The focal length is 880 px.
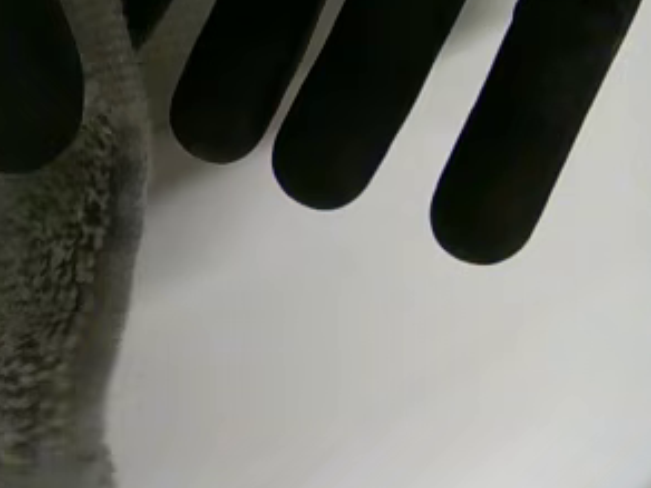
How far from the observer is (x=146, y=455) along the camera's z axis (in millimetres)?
245

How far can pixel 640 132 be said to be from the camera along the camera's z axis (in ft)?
1.447

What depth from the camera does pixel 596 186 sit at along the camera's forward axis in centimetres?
41.4

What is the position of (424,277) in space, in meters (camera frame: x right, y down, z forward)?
(0.035, 0.012, 0.330)

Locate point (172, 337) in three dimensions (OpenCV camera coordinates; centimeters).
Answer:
(-4.4, 2.7, 25.0)

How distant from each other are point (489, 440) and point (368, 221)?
0.112m

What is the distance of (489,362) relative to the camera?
359 millimetres

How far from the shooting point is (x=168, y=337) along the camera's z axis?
24.8 cm

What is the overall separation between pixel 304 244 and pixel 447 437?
0.106m

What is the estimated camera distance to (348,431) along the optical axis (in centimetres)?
30.3

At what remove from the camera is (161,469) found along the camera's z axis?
0.819ft

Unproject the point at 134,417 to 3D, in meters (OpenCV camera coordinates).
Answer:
(-0.053, 0.049, 0.241)

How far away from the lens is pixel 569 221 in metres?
0.400

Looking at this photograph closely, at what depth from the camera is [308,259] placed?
287mm

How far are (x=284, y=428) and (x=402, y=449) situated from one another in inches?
2.34
